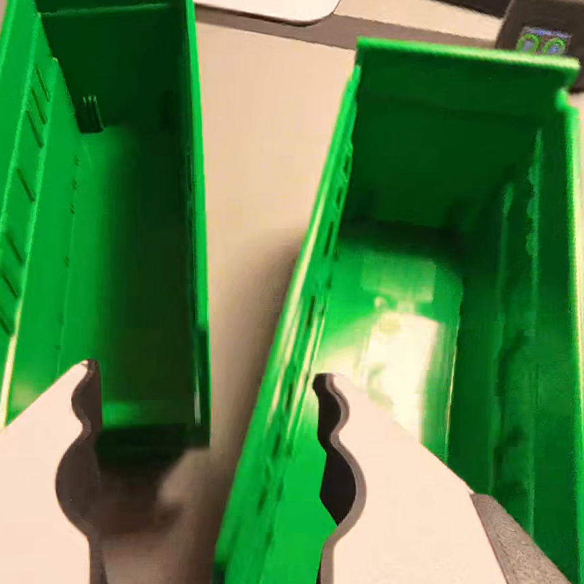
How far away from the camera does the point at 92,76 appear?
402 millimetres

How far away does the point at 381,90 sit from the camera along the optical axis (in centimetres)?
33.4

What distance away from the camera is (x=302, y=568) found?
0.760 feet

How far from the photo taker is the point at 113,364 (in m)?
0.30

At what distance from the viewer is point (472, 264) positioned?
1.148 feet

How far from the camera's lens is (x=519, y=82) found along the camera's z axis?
1.051 feet
